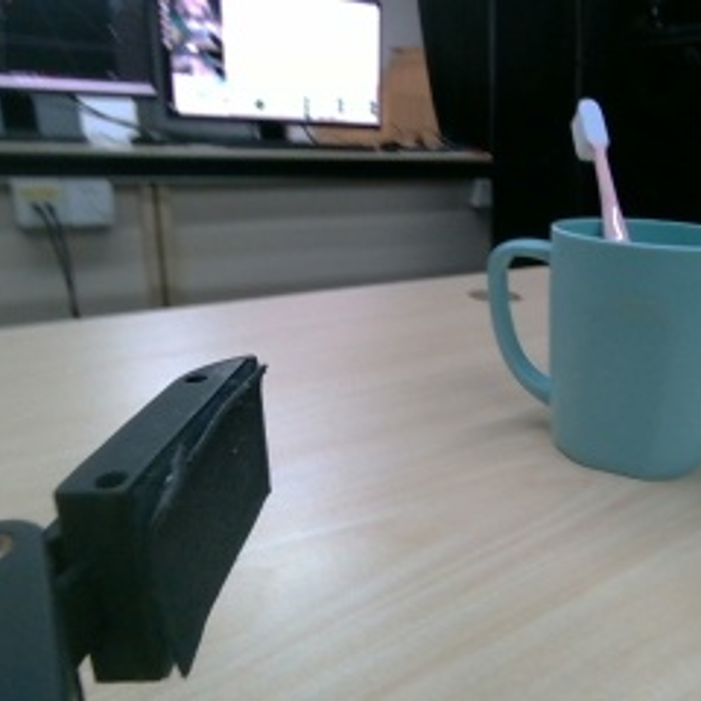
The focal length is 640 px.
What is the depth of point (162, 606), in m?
0.066
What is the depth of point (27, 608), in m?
0.052
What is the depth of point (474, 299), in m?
0.562
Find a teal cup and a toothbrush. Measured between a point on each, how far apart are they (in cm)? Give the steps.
Teal cup: at (652, 296), depth ≈ 23.8 cm
Toothbrush: at (591, 141), depth ≈ 31.9 cm
Offset across the image ≈ 8.5 cm
Depth offset = 31.9 - 23.8 = 8.1 cm
Straight-line distance = √(offset across the image² + depth offset²) = √(8.5² + 8.1²) = 11.7 cm
